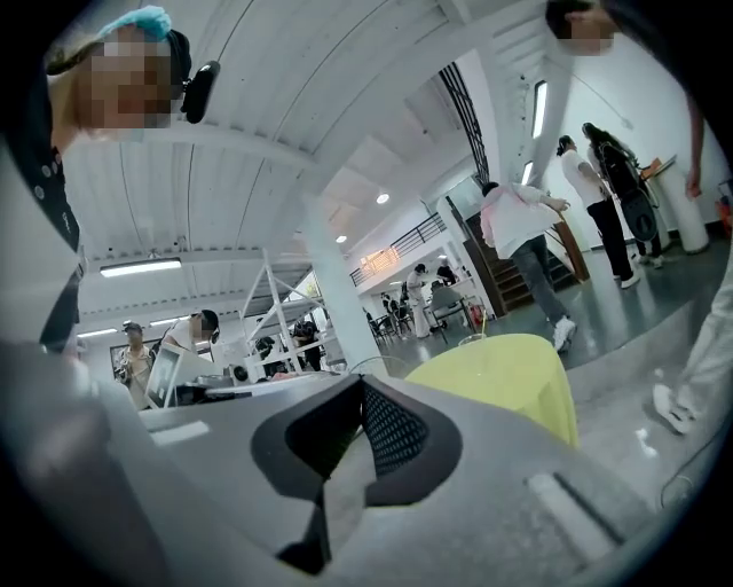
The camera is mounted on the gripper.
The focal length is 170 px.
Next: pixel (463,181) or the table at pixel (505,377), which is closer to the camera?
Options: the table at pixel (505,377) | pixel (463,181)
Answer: the table at pixel (505,377)
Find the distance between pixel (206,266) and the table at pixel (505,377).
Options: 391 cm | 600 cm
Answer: 391 cm
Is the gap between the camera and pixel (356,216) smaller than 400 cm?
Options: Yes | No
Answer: No
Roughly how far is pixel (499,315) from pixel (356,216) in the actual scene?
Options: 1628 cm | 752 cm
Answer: 752 cm
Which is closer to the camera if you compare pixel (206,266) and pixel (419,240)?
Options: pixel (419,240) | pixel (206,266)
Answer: pixel (206,266)
